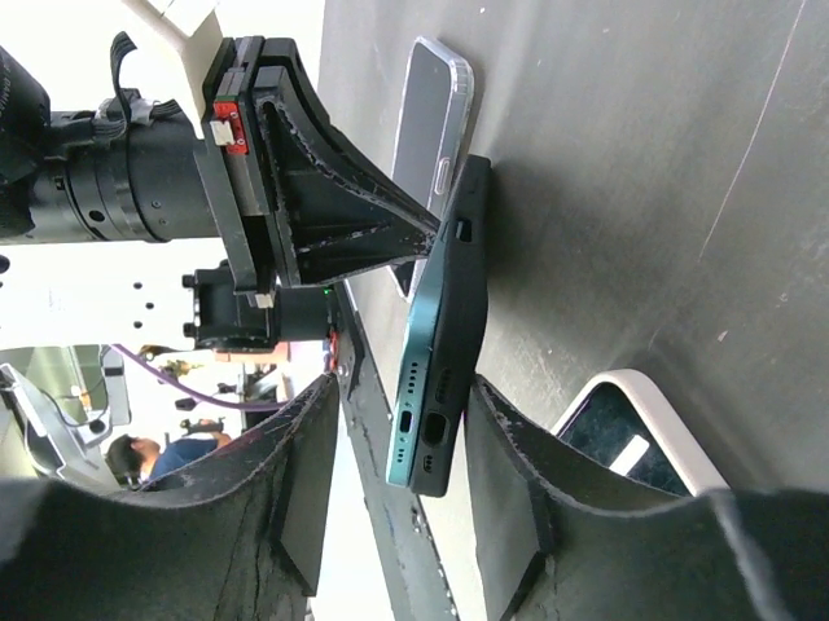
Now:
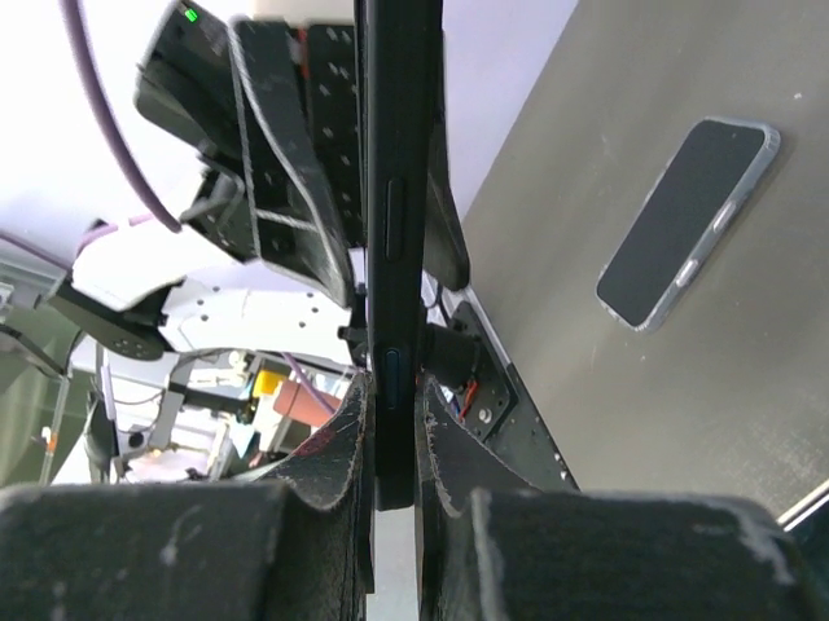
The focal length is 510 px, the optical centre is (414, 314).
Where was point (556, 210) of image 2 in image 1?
[359, 135]
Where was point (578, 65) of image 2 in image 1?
out of view
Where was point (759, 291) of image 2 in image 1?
hidden
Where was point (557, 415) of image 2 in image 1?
[386, 373]
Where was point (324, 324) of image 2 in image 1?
[162, 326]
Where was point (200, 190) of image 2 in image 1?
out of view
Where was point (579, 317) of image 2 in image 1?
[385, 269]
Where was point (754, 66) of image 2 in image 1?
out of view
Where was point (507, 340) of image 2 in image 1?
[353, 285]
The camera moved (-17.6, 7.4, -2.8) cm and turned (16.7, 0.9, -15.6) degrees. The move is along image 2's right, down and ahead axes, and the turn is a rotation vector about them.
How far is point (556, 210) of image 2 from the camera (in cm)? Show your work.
In image 1: (359, 135)
Lens distortion: small
With the camera's turn undone = (359, 135) rotated by (-16.7, -0.9, 15.6) degrees = (382, 280)
Shift in x = 382 - 556 = -174 px
Pixels from centre = 382 - 414 = -32 px
Depth = (focal length * move right - pixels from centre * move ahead) / shift = (510 * (-17.6) - (-32) * (-2.8)) / (-174) = (-8976 - 89.6) / (-174) = -9065.6 / (-174) = 52.1 cm
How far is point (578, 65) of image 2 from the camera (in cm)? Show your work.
In image 1: out of view, so can't triangulate
Depth ~ 57.4 cm
